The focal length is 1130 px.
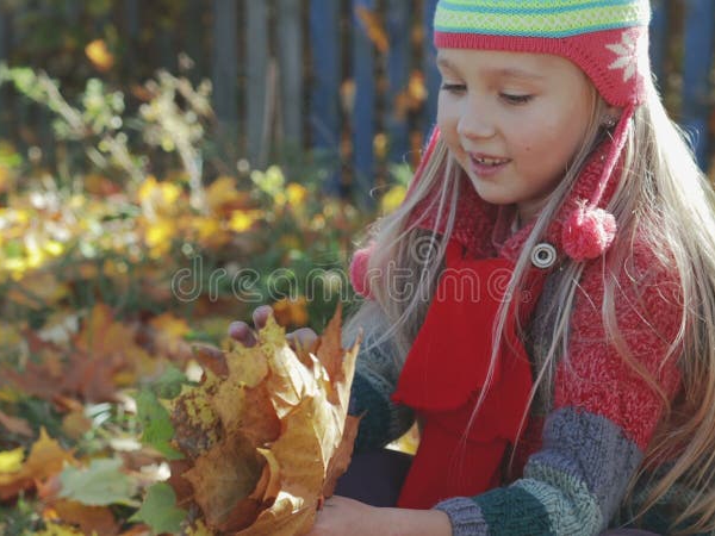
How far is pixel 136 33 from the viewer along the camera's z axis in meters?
5.74

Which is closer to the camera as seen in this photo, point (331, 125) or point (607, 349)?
point (607, 349)

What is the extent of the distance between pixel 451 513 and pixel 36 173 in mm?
4090

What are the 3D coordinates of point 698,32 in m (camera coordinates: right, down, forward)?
(1.28, -0.88, 4.22)

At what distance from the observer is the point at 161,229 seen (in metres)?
3.42

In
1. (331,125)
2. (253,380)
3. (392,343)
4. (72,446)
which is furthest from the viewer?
(331,125)

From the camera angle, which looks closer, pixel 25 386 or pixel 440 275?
pixel 440 275

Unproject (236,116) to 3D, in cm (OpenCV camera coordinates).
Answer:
(-57, -72, 531)

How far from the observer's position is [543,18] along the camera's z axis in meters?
1.66

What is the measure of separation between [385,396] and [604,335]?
1.59 ft

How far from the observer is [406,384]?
185 centimetres

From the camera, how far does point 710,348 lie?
172cm

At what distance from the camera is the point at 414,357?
184 centimetres

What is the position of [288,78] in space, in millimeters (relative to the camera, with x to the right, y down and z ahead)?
(-300, -832, 4924)

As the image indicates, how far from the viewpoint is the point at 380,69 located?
5.00m

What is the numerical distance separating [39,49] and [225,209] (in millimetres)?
2717

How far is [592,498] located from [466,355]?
0.30 meters

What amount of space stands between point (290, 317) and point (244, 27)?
3.11 meters

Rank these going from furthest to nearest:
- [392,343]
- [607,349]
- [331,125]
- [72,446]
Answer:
[331,125], [72,446], [392,343], [607,349]

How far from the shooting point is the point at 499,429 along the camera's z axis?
1.76m

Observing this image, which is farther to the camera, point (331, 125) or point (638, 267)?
point (331, 125)

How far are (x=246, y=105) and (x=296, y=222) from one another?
6.56 feet

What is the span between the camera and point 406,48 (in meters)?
4.69
